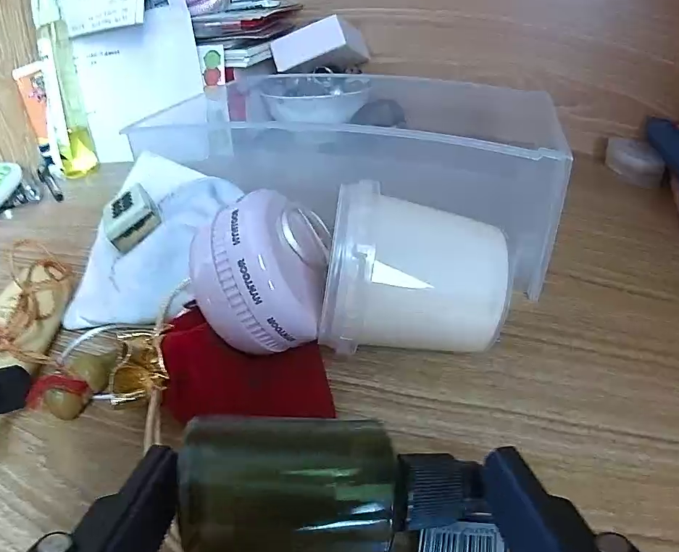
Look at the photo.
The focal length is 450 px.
- Q: distance between the dark green bottle near (288, 495) and the white tub near (418, 284)?
- 9 centimetres
- Q: distance between the red pouch near (251, 379) and the pink round jar near (251, 284)?
- 4 centimetres
- Q: distance between the spot at (19, 459) and the spot at (313, 31)?
- 39 centimetres
- Q: distance between the spot at (379, 23) and the spot at (548, 54)?
- 17 centimetres
- Q: distance between the spot at (413, 408) and the spot at (627, 174)?
- 35 centimetres
- Estimate depth: the dark green bottle near (288, 495).
- 9 centimetres
